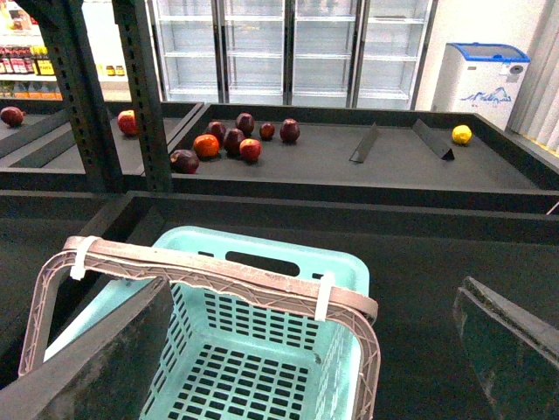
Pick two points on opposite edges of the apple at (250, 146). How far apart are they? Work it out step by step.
True size: about 7.6 cm
Edge pixels: (250, 139), (250, 161)
Size in pixels = 161 - 139 = 22 px
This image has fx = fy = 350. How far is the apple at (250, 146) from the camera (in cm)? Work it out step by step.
Depth = focal length * true size / size in pixels = 350 * 7.6 / 22 = 120.9 cm
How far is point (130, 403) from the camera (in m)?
0.08
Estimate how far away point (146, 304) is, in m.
0.09
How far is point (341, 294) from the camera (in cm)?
24.4
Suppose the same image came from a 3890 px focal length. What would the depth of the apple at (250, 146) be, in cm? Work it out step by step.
Depth = focal length * true size / size in pixels = 3890 * 7.6 / 22 = 1343.8 cm
